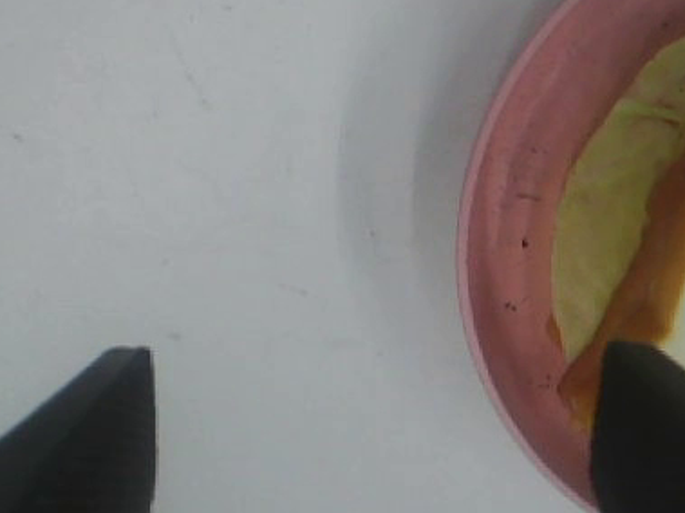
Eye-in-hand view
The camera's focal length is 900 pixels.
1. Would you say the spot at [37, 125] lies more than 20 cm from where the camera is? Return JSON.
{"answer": true}
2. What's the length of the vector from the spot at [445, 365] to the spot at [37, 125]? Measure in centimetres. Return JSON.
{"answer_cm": 15.7}
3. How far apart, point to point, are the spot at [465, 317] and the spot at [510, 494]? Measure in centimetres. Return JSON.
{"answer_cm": 8.2}
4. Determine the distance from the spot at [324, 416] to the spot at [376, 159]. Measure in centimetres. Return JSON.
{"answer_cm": 9.1}
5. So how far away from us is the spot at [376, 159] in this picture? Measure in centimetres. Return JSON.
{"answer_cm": 29.7}
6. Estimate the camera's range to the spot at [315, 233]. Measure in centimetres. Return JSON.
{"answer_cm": 30.3}
